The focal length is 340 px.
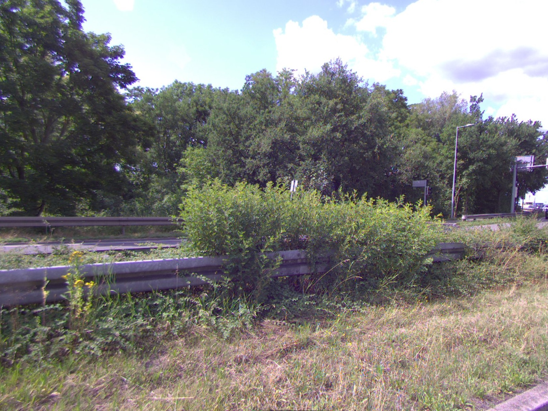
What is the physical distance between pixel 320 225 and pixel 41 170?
1438 centimetres

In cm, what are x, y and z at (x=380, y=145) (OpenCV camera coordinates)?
(679, -367, 2120)

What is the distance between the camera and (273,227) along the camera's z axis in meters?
3.91

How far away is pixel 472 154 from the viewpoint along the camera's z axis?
31.4m

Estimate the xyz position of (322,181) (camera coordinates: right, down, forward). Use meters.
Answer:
(2.89, -1.39, 19.79)

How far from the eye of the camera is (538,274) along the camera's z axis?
5.69 metres

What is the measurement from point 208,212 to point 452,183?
3669 cm

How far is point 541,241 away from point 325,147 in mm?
15749

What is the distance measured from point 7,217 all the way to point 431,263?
1301 centimetres

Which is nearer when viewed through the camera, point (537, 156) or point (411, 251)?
point (411, 251)

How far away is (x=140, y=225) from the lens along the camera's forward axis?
49.0ft

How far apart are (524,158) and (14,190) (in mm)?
42522

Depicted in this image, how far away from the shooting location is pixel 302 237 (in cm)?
423

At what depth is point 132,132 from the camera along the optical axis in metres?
16.4

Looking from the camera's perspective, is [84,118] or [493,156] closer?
[84,118]

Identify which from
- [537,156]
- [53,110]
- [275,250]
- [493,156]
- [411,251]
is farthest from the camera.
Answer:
[537,156]

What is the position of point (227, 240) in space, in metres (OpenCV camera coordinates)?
(-0.49, 0.36, 3.58)

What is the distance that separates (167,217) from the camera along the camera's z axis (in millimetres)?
3675

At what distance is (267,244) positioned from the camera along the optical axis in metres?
3.83

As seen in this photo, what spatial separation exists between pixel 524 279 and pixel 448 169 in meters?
33.2

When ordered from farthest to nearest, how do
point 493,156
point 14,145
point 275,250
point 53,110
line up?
point 493,156 → point 14,145 → point 53,110 → point 275,250

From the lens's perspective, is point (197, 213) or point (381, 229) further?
point (381, 229)

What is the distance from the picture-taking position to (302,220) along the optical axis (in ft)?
13.8
